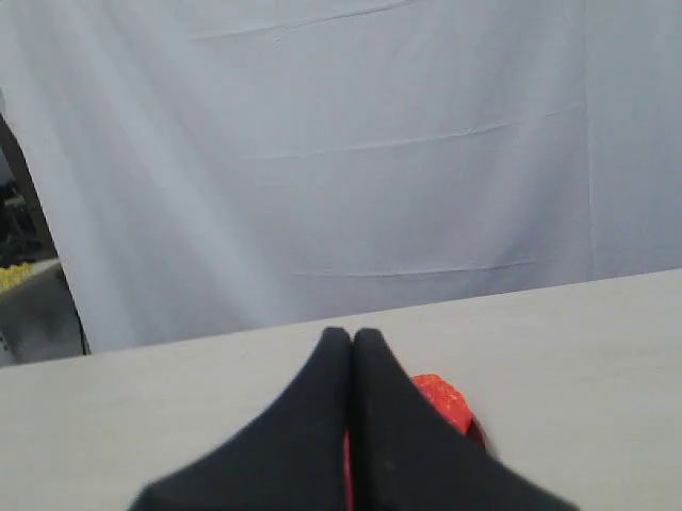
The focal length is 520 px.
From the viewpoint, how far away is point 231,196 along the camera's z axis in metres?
1.027

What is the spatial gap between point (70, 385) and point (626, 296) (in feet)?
2.528

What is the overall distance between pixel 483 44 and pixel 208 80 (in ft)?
1.621

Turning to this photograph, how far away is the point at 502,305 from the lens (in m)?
0.657

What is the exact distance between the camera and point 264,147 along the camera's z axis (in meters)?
0.997

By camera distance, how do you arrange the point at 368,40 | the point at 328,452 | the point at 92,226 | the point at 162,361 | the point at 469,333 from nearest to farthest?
1. the point at 328,452
2. the point at 469,333
3. the point at 162,361
4. the point at 368,40
5. the point at 92,226

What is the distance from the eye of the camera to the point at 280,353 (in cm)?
69.8

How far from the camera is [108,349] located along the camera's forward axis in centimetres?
111.4

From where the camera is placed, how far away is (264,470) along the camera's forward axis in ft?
0.203

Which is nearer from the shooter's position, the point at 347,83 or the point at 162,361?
the point at 162,361

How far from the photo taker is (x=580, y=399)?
45.7 centimetres

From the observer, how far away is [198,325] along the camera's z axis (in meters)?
1.080

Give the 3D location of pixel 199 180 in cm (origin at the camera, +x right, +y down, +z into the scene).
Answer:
(-27.5, -10.5, 102.9)

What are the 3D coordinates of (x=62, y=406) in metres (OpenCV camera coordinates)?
(-0.387, 0.240, 0.739)

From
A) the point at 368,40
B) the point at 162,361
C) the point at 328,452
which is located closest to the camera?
the point at 328,452

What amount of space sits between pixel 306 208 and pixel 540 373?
23.64 inches

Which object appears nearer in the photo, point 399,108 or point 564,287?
point 564,287

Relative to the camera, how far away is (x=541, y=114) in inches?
35.59

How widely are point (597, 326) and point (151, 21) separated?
0.871 metres

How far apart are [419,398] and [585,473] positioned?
0.366m

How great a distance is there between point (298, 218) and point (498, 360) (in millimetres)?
561

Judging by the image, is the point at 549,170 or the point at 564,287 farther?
the point at 549,170

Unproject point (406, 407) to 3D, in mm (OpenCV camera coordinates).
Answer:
(10, 27, 83)
